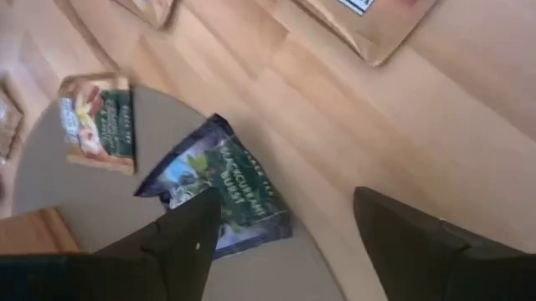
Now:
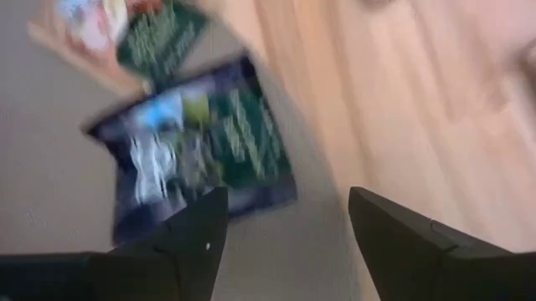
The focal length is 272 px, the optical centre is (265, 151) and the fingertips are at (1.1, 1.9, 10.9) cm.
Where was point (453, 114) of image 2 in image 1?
[253, 72]
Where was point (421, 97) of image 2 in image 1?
[227, 74]
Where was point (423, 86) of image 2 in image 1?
[224, 65]
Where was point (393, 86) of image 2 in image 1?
[207, 81]
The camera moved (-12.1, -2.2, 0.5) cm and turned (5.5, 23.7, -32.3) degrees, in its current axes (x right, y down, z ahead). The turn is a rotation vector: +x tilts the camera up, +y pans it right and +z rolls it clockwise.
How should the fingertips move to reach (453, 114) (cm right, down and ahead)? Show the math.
Match in image 1: (253, 72)
Lens distortion: small
With the camera's turn undone = (253, 72) rotated by (-5.5, -23.7, 32.3) degrees = (181, 68)
Disparity in x = 181 - 453 = -272 px
Pixels from centre = 181 - 265 = -84 px
Depth = (focal length × move right - pixels from centre × move ahead) / disparity = (272 × (-12.1) - (-84) × 0.5) / (-272) = (-3291.2 - (-42)) / (-272) = -3249.2 / (-272) = 11.9 cm
Right of the camera = (x - centre x) × depth / focal length = (453 - 265) × 11.9 / 272 = 8.2 cm
Down from the camera = (y - centre y) × depth / focal length = (114 - 151) × 11.9 / 272 = -1.6 cm
From the fingertips = (right, down, depth) - fingertips = (8.2, -1.6, 11.9) - (1.1, 1.9, 10.9) = (7.1, -3.5, 1.0) cm
Between the fingers? no
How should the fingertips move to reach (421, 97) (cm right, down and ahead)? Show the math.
Match in image 1: (227, 74)
Lens distortion: small
With the camera's turn undone = (227, 74) rotated by (-5.5, -23.7, 32.3) degrees = (155, 51)
Disparity in x = 155 - 421 = -266 px
Pixels from centre = 155 - 265 = -110 px
Depth = (focal length × move right - pixels from centre × move ahead) / disparity = (272 × (-12.1) - (-110) × 0.5) / (-266) = (-3291.2 - (-55)) / (-266) = -3236.2 / (-266) = 12.2 cm
Right of the camera = (x - centre x) × depth / focal length = (421 - 265) × 12.2 / 272 = 7.0 cm
Down from the camera = (y - centre y) × depth / focal length = (97 - 151) × 12.2 / 272 = -2.4 cm
From the fingertips = (right, down, depth) - fingertips = (7.0, -2.4, 12.2) - (1.1, 1.9, 10.9) = (5.9, -4.3, 1.3) cm
Between the fingers? no
